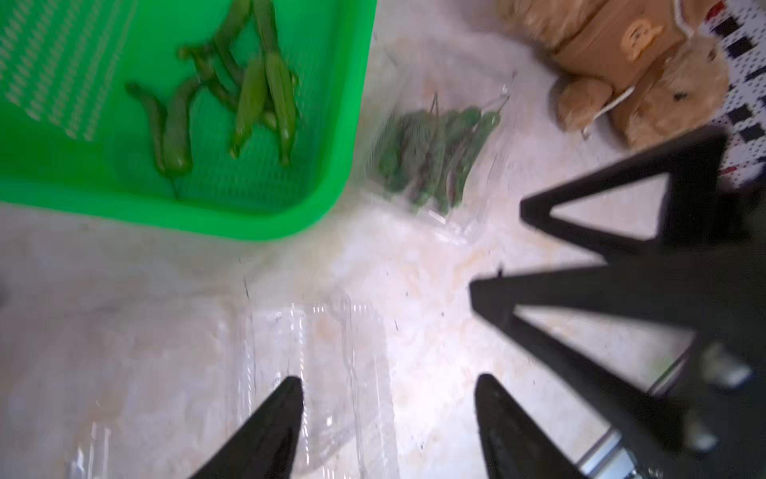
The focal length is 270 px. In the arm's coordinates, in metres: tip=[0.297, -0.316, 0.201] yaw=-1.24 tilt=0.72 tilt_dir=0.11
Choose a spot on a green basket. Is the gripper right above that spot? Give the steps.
Green basket: at (76, 47)
Going straight down, the gripper lands at: (352, 333)
Error right in the picture ≈ -0.267 m
Error up in the picture ≈ 0.249 m
Picture right, in the arm's axes = (cos(yaw), sin(yaw)) = (cos(-1.24), sin(-1.24)) = (0.325, -0.946)
Picture up, in the arm's axes = (-sin(yaw), cos(yaw)) = (0.946, 0.325)
Move = error right · picture right + error up · picture up = -0.267 · (0.325, -0.946) + 0.249 · (0.946, 0.325) = (0.149, 0.334) m
Target = tip + move = (0.297, -0.316) + (0.149, 0.334) = (0.446, 0.018) m
Distance to move = √(0.149² + 0.334²) = 0.366 m
Lined up (within 0.02 m)? 0.366 ≥ 0.02, so no
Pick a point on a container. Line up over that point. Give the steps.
Container: at (440, 70)
Going straight down, the gripper lands at: (352, 333)
Error right in the picture ≈ 0.104 m
Error up in the picture ≈ 0.297 m
Picture right, in the arm's axes = (cos(yaw), sin(yaw)) = (cos(-1.24), sin(-1.24)) = (0.325, -0.946)
Picture up, in the arm's axes = (-sin(yaw), cos(yaw)) = (0.946, 0.325)
Move = error right · picture right + error up · picture up = 0.104 · (0.325, -0.946) + 0.297 · (0.946, 0.325) = (0.315, -0.002) m
Target = tip + move = (0.297, -0.316) + (0.315, -0.002) = (0.612, -0.318) m
Distance to move = √(0.315² + (-0.002)²) = 0.315 m
Lined up before moving (within 0.02 m)? 0.315 ≥ 0.02, so no
